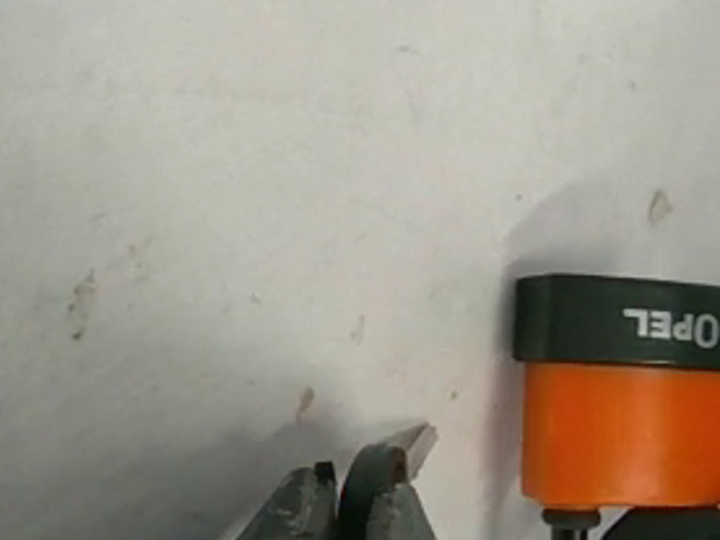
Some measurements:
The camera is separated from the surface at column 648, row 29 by 22.4 centimeters.
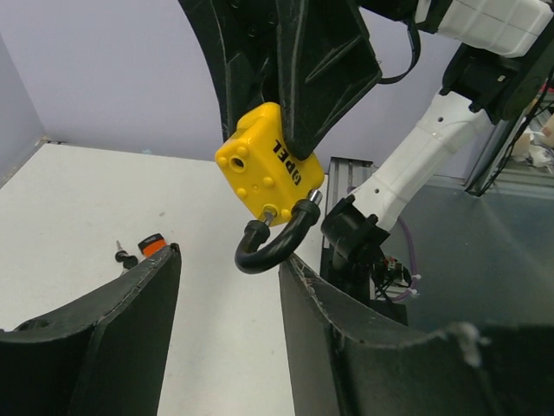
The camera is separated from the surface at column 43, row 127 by 91.7 centimeters.
